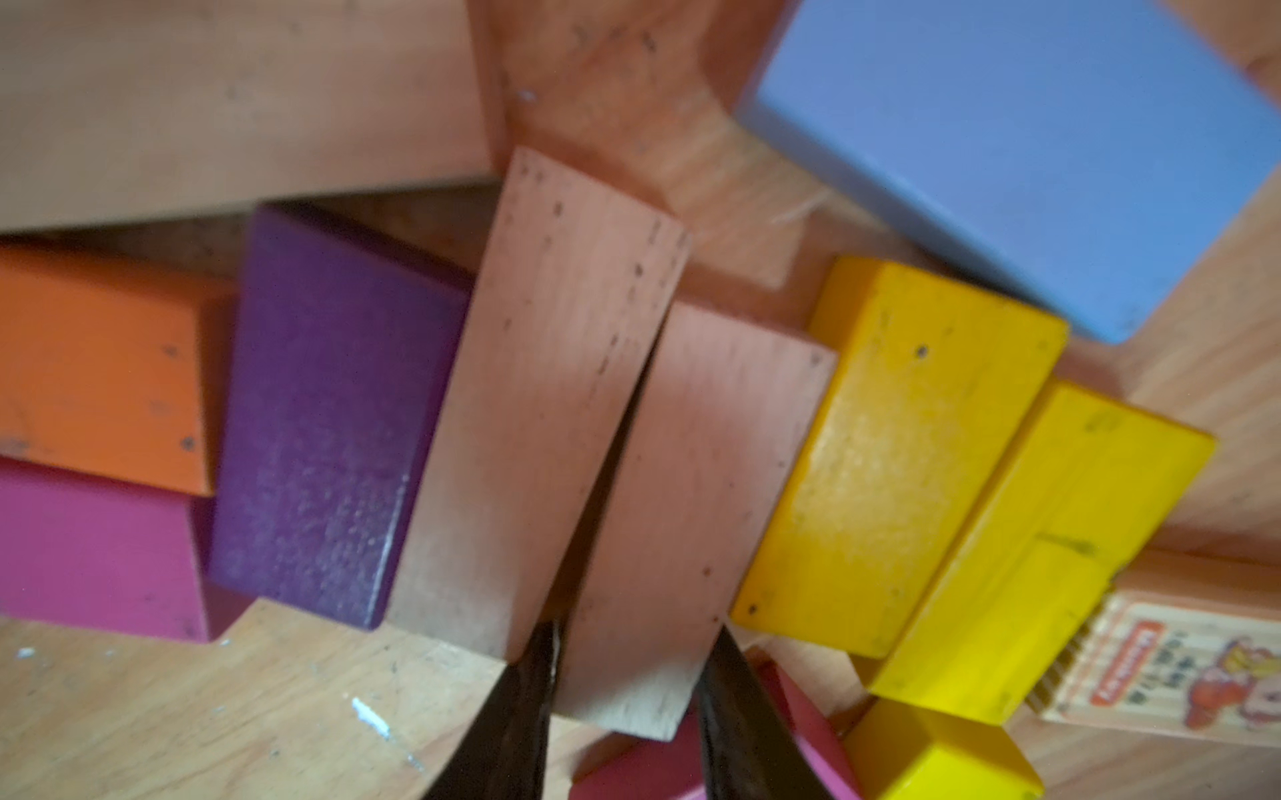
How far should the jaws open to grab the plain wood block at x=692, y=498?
Approximately 2.5 cm.
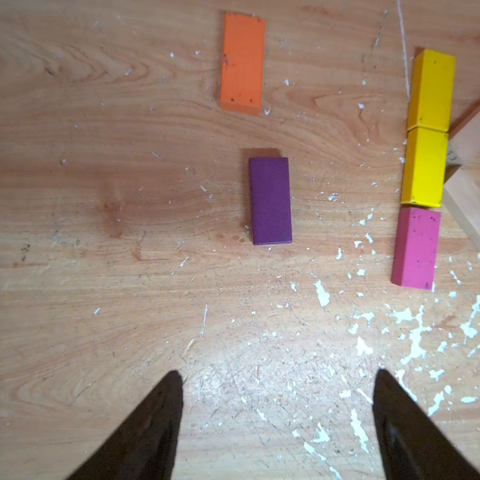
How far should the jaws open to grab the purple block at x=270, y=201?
Approximately 2.9 cm.
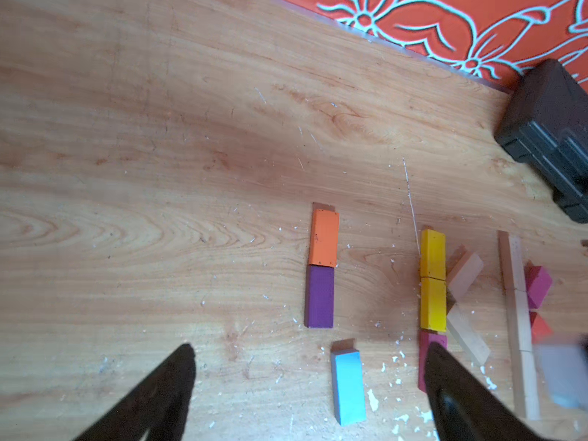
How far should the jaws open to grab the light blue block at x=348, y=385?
Approximately 3.3 cm.
